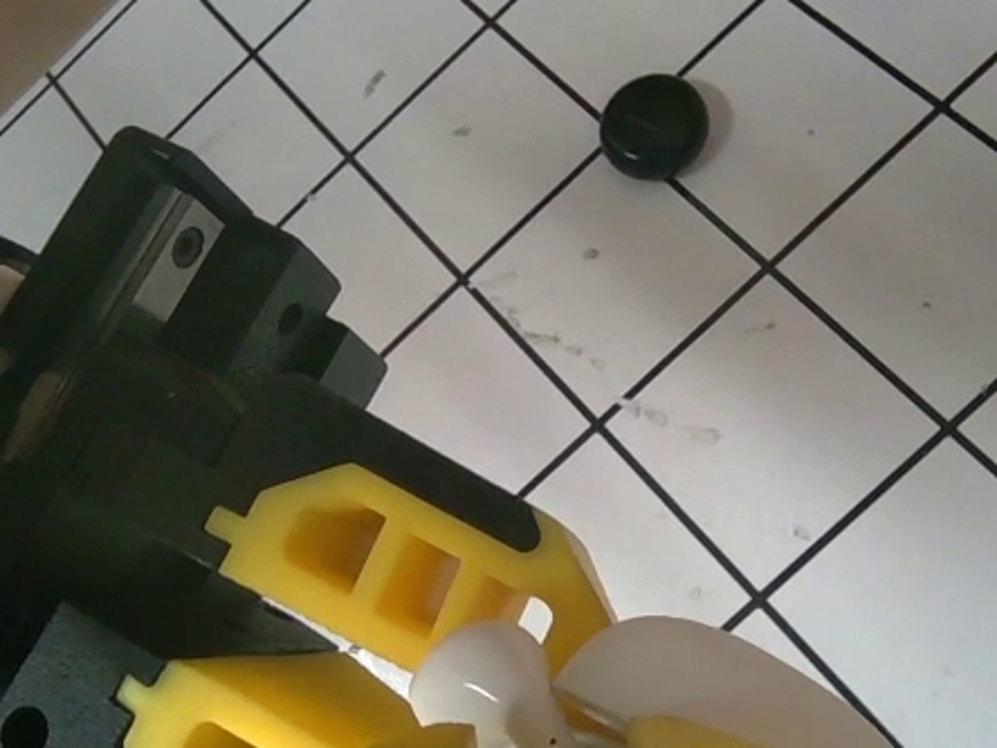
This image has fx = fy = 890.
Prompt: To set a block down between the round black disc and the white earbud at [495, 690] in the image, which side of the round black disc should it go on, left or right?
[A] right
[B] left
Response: B

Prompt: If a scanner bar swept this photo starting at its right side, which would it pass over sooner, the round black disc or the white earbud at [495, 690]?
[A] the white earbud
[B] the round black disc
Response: B

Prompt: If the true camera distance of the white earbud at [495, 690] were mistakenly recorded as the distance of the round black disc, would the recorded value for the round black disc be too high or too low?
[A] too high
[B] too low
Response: B

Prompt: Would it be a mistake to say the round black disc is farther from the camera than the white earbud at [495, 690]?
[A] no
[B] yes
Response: A

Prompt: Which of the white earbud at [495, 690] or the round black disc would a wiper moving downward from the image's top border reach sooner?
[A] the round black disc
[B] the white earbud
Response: A

